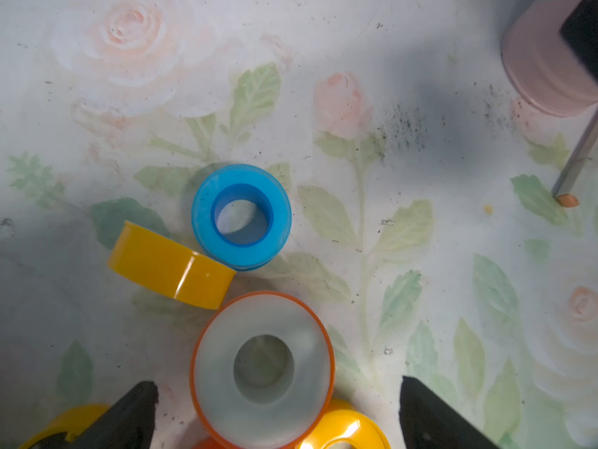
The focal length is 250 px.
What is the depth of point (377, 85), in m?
0.189
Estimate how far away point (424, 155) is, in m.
0.185
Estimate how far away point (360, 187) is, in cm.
17.4
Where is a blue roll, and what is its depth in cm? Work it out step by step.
Location: (240, 181)
Edge pixels: (198, 189), (285, 242)
Apparent span = sqrt((285 - 198)^2 + (242 - 189)^2) = 102 px
Actual span ≈ 5.5 cm
Distance = focal length * actual span / apparent span = 250 * 5.5 / 102 = 13.5 cm
